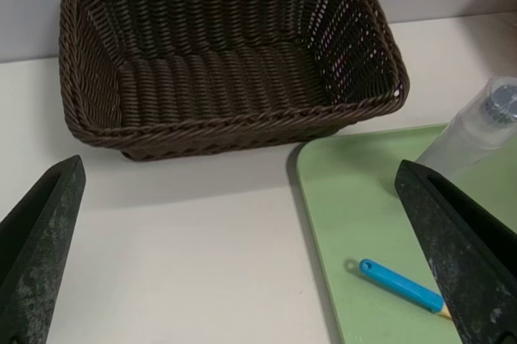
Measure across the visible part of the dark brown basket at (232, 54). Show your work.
True span ≈ 30.0 cm
Opposite edges: (60, 72), (392, 37)
Span in pixels = √((392 − 60)² + (72 − 37)²) = 334 px
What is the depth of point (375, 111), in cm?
35.5
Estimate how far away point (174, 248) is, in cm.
39.9
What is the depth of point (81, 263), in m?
0.39
